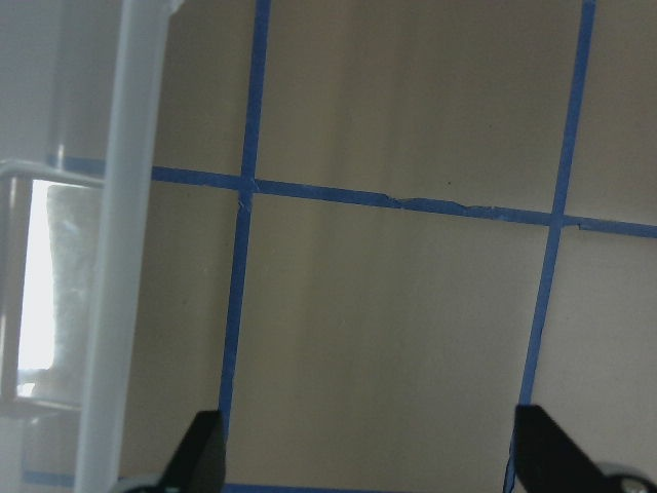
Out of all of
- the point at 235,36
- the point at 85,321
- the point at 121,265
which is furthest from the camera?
the point at 85,321

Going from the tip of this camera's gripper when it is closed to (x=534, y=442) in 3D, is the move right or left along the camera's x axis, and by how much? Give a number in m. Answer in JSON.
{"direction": "right", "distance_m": 0.044}

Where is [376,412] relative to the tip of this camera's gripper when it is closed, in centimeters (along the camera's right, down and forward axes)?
(2.5, 7.5, 22.2)

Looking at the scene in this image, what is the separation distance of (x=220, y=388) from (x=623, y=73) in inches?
15.29

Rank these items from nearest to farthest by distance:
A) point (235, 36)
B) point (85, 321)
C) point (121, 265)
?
point (121, 265)
point (235, 36)
point (85, 321)

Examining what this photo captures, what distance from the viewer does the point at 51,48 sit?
325 millimetres

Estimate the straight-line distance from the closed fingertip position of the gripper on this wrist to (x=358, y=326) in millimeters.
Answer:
211

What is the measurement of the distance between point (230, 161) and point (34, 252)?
6.14 inches

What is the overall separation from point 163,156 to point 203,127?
0.116ft

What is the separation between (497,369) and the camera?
384 mm

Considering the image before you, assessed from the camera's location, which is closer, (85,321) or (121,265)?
(121,265)

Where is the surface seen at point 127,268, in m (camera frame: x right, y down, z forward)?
(-0.093, 0.010, 0.220)

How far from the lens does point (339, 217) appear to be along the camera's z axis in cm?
35.7

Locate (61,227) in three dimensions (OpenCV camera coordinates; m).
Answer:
(-0.194, -0.014, 0.343)

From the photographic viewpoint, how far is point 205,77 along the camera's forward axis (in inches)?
13.20

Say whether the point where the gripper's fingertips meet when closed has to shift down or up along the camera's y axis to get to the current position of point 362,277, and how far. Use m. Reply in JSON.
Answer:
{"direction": "up", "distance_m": 0.034}

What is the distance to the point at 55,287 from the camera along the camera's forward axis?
13.73 inches

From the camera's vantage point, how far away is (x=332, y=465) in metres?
0.386

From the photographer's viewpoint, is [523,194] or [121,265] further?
[523,194]

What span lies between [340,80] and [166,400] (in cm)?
27.3

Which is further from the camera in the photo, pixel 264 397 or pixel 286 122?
pixel 264 397

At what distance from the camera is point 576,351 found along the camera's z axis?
1.270ft

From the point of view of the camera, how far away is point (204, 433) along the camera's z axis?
12.9 cm

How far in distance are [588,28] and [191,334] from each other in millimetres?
373

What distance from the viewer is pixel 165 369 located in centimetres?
36.5

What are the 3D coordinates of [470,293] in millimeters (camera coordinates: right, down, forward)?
(109, 36, 373)

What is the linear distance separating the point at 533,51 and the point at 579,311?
0.204m
